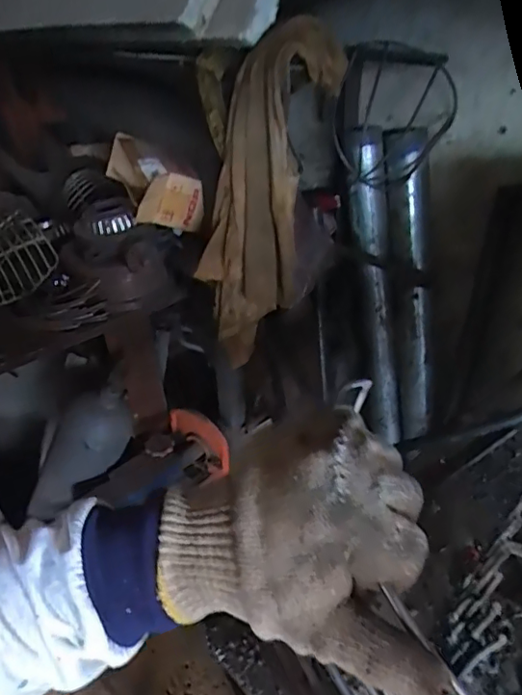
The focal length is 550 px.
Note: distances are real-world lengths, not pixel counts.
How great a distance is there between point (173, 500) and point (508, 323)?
103.3cm

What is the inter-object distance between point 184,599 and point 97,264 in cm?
93.8

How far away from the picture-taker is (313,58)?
84.2 cm

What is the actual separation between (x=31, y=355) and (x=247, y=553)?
34.07 inches

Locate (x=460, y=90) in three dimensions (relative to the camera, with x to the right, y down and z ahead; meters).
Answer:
(0.372, -0.477, 1.050)

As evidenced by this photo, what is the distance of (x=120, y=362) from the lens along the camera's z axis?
118.8 centimetres

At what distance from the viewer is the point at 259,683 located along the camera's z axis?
0.396 metres

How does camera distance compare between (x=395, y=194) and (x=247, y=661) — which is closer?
(x=247, y=661)

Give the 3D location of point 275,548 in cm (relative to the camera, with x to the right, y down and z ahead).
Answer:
(0.7, 8.9, 24.0)

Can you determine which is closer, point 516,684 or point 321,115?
point 516,684

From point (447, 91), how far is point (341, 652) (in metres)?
1.091

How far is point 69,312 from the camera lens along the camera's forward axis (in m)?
1.089

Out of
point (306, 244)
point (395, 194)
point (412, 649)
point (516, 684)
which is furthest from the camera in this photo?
point (395, 194)

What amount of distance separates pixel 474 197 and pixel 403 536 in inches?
40.38

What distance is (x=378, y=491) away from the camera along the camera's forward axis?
9.59 inches

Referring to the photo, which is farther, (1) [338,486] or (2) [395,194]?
(2) [395,194]

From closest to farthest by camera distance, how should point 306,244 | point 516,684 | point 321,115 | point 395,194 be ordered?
point 516,684, point 306,244, point 395,194, point 321,115

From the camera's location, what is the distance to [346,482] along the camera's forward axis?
244 millimetres

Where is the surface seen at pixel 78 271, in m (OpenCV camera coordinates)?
(-0.368, -0.152, 1.101)

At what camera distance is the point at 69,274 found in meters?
1.071

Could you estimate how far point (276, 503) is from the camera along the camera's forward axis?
0.815ft

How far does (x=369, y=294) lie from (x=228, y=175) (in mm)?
493

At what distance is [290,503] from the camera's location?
9.64 inches
